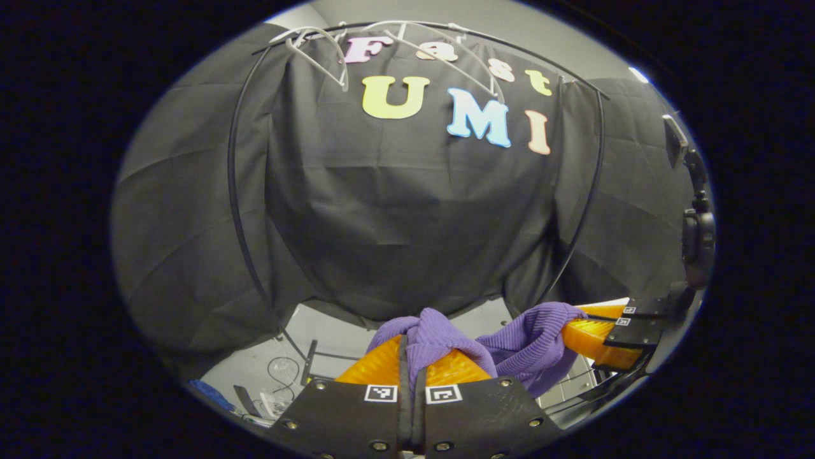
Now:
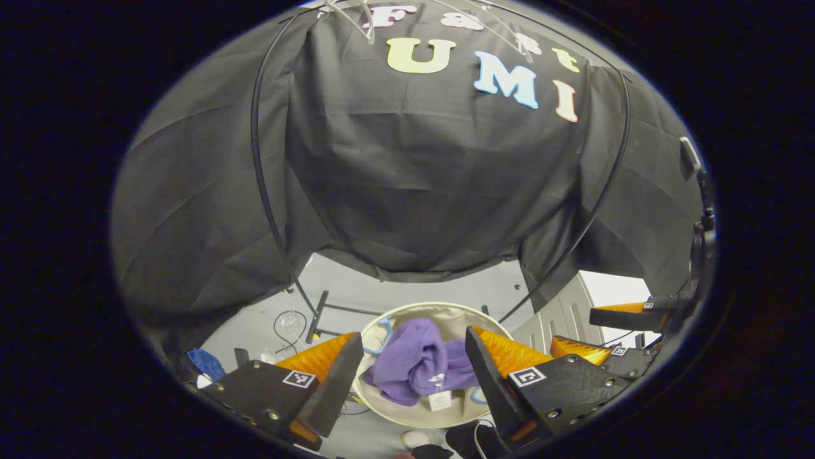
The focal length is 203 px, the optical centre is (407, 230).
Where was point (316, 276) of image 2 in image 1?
[304, 326]
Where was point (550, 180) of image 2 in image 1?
[526, 219]
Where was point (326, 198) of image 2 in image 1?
[308, 252]
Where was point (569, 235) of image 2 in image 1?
[550, 269]
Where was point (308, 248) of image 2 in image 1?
[293, 299]
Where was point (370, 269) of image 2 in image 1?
[356, 319]
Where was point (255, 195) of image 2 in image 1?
[238, 247]
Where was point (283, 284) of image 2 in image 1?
[271, 333]
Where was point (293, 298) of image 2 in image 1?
[283, 345]
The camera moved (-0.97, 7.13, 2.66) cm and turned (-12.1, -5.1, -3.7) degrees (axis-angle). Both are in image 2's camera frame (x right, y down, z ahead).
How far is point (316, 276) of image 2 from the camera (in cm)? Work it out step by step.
In image 1: (304, 326)
Lens distortion: too large to triangulate
Depth ≈ 114.6 cm
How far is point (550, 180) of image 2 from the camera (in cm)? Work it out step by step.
In image 1: (526, 219)
Lens distortion: too large to triangulate
Depth ≈ 76.2 cm
